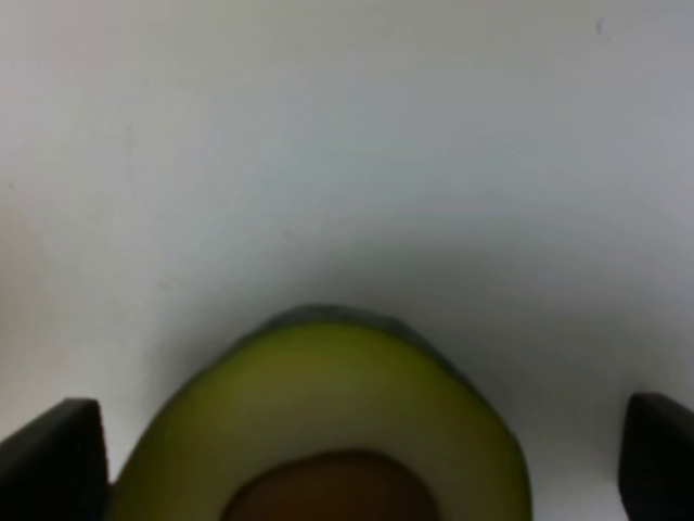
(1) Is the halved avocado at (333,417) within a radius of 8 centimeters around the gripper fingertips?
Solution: Yes
